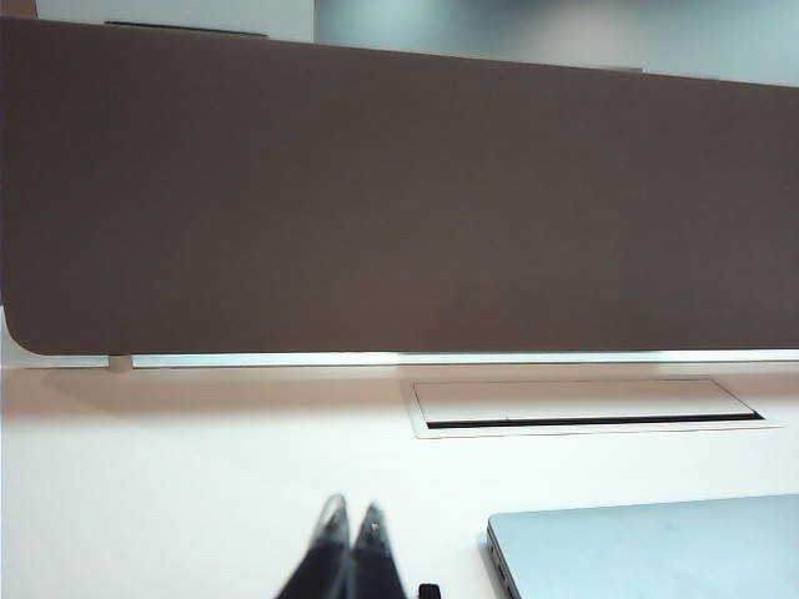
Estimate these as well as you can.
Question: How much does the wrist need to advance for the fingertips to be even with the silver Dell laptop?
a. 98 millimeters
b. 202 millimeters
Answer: b

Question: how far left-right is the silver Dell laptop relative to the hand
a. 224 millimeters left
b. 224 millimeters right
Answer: b

